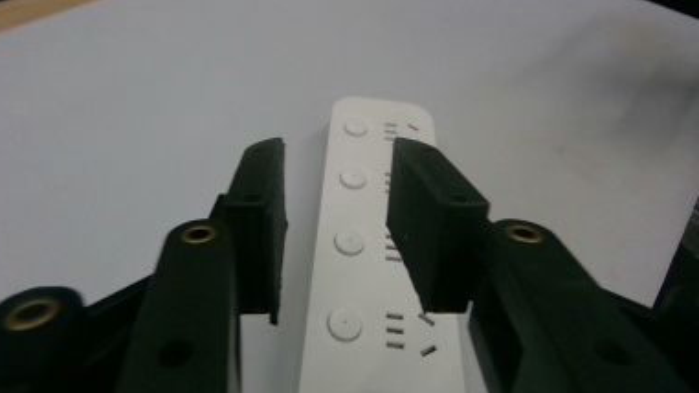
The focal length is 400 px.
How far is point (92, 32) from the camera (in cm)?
37.2
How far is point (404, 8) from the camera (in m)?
0.427
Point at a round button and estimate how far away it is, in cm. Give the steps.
Position in the image: (345, 322)
Edges: (329, 324), (362, 324)
Size in pixels = 362 - 329 = 33 px
True size ≈ 1.5 cm
Depth = focal length × true size / size in pixels = 400 × 1.5 / 33 = 18.2 cm
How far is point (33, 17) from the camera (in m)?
0.390
